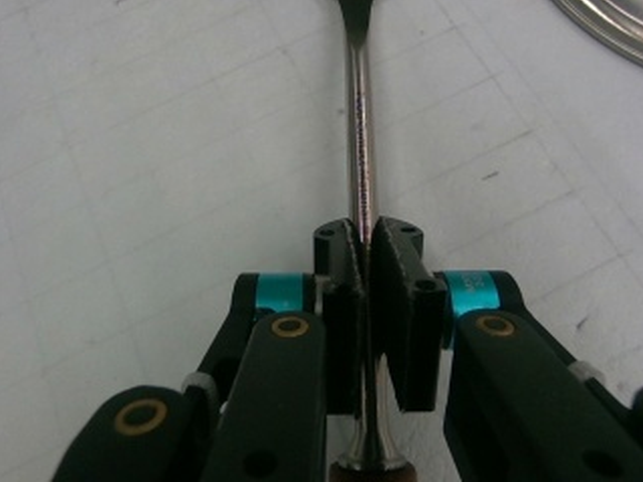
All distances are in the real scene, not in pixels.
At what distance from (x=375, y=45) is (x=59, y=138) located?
9.9 cm

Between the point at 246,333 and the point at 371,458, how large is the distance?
32 millimetres

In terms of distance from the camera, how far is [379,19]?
0.133m

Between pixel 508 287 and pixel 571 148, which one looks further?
pixel 571 148

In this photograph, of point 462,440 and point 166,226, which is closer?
point 462,440

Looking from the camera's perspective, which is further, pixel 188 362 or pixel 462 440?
pixel 188 362

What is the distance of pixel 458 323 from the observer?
67mm

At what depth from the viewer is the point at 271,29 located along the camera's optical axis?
135mm

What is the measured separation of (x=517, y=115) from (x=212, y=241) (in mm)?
90

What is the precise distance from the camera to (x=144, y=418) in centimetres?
5.2

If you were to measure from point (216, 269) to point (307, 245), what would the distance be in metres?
0.025

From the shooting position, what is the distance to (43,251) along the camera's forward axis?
122mm

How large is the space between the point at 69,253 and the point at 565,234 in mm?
132

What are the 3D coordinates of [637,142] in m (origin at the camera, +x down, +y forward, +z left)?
(-0.026, 0.115, -0.084)

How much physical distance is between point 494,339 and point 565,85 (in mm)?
92

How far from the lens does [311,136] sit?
124 mm

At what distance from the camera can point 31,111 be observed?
0.134 m

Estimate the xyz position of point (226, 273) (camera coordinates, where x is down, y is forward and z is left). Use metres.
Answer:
(0.008, 0.115, 0.025)

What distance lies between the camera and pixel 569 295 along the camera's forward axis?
10.7 centimetres

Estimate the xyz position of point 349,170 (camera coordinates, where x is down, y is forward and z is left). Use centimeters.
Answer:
(-1.9, 12.0, -0.8)

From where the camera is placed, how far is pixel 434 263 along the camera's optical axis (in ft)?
0.365
